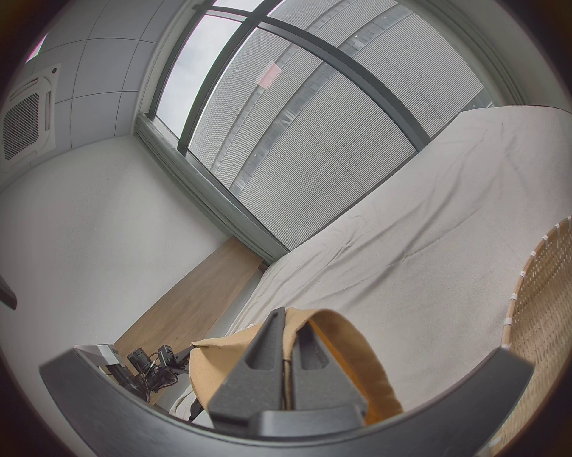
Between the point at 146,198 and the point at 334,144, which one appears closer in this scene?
the point at 334,144

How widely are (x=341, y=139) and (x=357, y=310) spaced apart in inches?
40.44

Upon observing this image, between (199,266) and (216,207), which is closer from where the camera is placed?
(199,266)

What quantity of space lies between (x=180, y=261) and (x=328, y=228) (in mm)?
1166

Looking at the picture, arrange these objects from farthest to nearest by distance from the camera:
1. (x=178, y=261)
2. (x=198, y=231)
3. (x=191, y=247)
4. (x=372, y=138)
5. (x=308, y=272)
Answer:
1. (x=198, y=231)
2. (x=191, y=247)
3. (x=178, y=261)
4. (x=372, y=138)
5. (x=308, y=272)

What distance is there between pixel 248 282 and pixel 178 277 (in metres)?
0.609

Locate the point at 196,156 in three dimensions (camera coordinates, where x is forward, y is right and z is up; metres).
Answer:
(1.440, -0.967, 0.788)

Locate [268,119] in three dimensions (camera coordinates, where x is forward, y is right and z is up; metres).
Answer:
(1.037, -0.134, 0.842)

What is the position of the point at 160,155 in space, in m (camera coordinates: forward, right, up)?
(1.298, -1.367, 0.802)

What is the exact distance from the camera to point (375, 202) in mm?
724

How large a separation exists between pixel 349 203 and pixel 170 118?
2.200 m

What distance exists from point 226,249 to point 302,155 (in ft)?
3.381

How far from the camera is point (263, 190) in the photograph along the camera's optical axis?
1.322 metres

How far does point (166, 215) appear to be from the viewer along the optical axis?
47.39 inches

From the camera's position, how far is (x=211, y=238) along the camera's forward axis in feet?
4.600

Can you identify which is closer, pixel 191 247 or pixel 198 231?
pixel 191 247

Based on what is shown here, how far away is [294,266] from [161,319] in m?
0.940

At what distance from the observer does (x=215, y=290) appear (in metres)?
1.071

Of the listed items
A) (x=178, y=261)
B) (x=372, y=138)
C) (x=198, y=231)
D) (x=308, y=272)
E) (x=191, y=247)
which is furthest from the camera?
(x=198, y=231)

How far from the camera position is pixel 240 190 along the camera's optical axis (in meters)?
1.420

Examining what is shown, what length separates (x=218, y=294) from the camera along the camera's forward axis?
3.486ft

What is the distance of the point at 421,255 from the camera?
288 mm

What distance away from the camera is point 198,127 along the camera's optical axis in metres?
1.269
